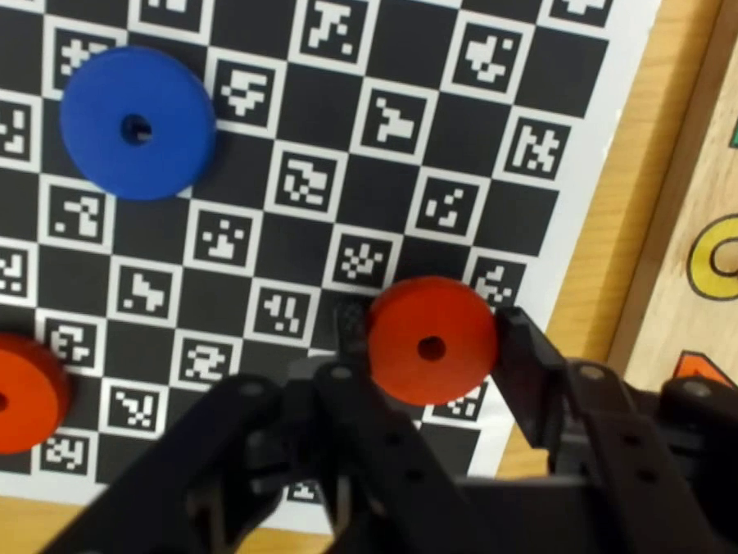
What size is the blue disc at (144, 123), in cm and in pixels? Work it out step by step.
Real size ≈ 3.7 cm
Edge pixels: (60, 123), (215, 123)
Apparent size = 215 - 60 = 155 px
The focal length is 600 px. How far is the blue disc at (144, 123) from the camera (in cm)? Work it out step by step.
Distance from the camera = focal length × real size / apparent size = 600 × 3.7 / 155 = 14.3 cm
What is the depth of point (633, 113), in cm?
17.4
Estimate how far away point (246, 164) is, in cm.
16.1
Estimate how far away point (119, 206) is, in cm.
16.4
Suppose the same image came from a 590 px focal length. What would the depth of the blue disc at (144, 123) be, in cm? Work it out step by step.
Distance from the camera = focal length × real size / apparent size = 590 × 3.7 / 155 = 14.1 cm
